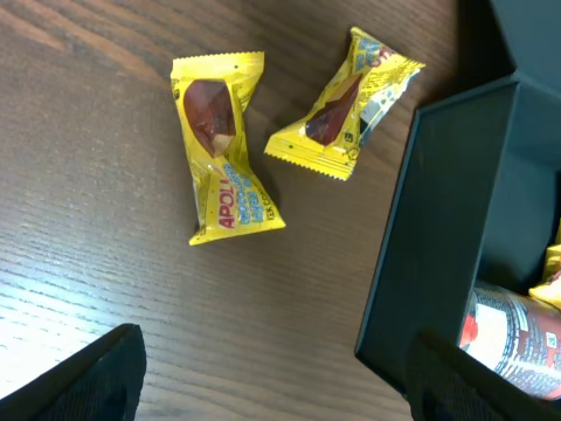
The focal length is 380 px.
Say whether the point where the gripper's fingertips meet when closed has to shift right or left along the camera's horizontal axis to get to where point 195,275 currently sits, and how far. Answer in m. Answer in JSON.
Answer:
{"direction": "left", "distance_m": 0.049}

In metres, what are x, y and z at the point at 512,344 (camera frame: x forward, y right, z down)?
(0.216, 0.132, 0.076)

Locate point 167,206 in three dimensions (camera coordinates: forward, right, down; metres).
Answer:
(0.223, -0.067, -0.002)

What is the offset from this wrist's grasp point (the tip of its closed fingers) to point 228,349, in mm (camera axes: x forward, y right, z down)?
(140, -30, 52)

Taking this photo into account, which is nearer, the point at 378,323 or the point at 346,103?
the point at 346,103

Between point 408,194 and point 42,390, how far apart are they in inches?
9.44

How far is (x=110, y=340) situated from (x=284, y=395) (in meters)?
0.194

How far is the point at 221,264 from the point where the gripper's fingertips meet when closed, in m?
0.143

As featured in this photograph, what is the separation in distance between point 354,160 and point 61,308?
18.5 centimetres

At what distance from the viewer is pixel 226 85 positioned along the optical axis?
20.4 cm

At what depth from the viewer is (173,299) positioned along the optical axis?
0.225 metres

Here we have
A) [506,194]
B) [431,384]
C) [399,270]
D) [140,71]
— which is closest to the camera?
[431,384]

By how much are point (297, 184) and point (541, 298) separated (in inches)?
8.15

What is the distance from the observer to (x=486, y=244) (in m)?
0.296

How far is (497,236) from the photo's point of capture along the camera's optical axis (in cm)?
29.9

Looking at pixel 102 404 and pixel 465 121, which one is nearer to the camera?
pixel 102 404

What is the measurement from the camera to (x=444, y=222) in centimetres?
22.3

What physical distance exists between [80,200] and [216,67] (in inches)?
4.19

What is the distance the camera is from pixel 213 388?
23.3cm

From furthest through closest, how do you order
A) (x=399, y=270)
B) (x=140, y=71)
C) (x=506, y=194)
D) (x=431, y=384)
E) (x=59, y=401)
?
1. (x=506, y=194)
2. (x=399, y=270)
3. (x=140, y=71)
4. (x=431, y=384)
5. (x=59, y=401)

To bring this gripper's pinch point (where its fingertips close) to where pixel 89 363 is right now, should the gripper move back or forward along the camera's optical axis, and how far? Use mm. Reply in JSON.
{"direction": "back", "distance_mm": 24}

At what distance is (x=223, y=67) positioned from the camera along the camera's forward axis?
211 millimetres

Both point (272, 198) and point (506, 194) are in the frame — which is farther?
point (506, 194)

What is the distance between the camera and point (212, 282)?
232 mm

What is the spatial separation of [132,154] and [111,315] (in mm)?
92

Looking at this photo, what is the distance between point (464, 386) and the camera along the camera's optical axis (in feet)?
0.228

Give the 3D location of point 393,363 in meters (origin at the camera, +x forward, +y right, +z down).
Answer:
(0.229, 0.068, 0.092)
